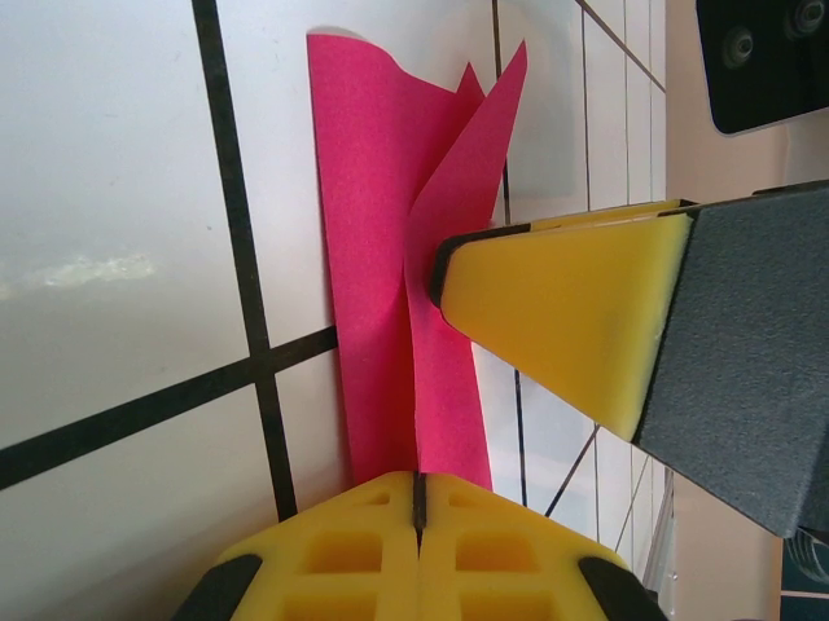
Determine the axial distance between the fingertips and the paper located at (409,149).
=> 4.1 cm
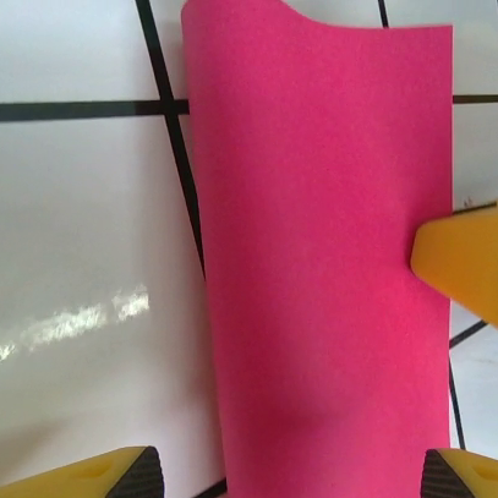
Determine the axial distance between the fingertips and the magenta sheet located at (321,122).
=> 6.5 cm
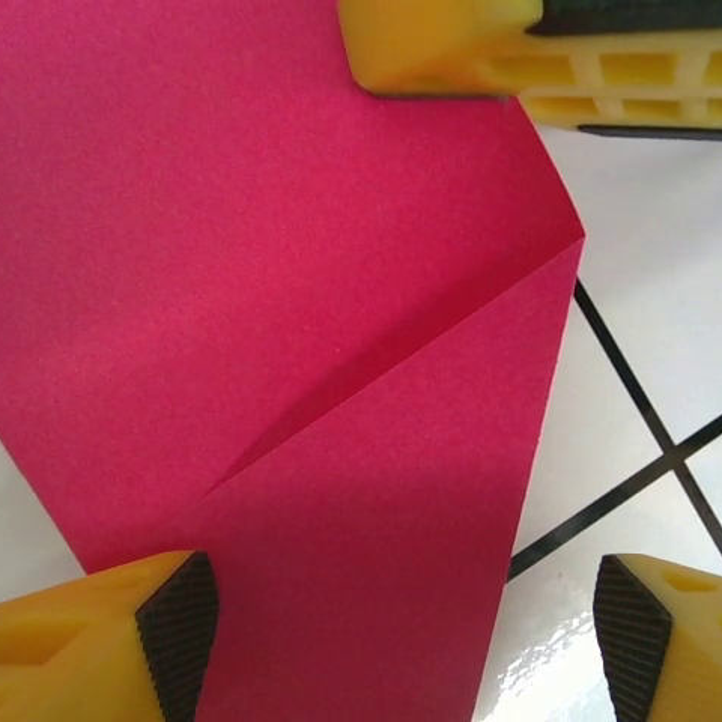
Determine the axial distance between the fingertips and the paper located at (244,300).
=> 2.1 cm
